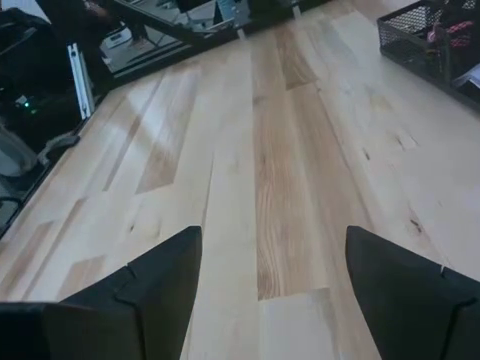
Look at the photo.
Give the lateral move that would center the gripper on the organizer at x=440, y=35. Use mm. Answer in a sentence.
Lining my fingers up with the organizer takes a sideways move of 147 mm to the right.
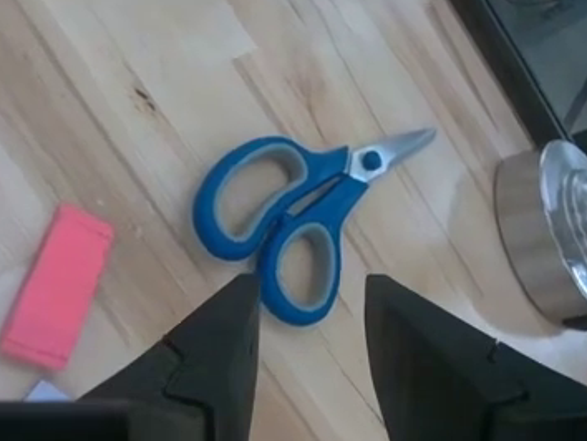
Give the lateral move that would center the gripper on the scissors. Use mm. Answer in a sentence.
Lining my fingers up with the scissors takes a sideways move of 25 mm to the right.
